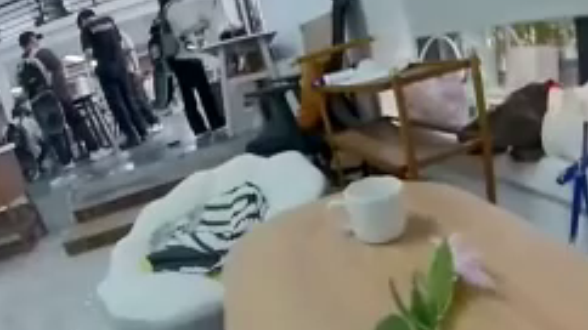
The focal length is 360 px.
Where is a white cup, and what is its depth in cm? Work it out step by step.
Location: (375, 212)
Edge pixels: (345, 215), (405, 204)
Span in pixels = √((405 - 345)² + (215 - 204)²) = 61 px
Physical span ≈ 10.0 cm
Depth = focal length × physical span / span in pixels = 360 × 10.0 / 61 = 59.0 cm
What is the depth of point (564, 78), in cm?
128.5
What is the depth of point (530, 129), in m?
0.906
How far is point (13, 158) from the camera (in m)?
2.508
